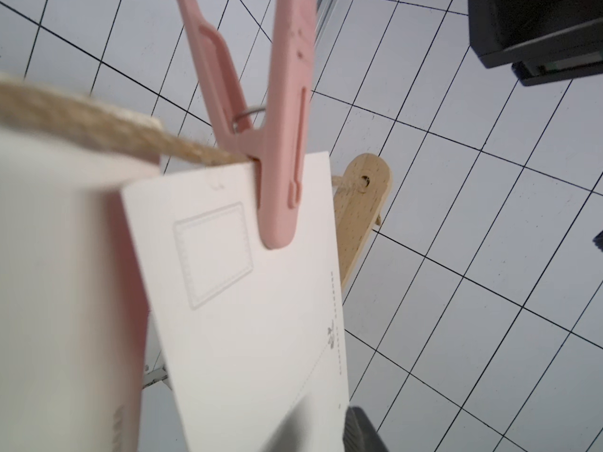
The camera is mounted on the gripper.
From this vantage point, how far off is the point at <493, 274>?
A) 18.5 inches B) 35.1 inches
A
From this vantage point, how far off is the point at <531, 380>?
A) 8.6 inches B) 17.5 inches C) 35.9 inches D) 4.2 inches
B
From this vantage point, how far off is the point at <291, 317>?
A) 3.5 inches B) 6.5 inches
A
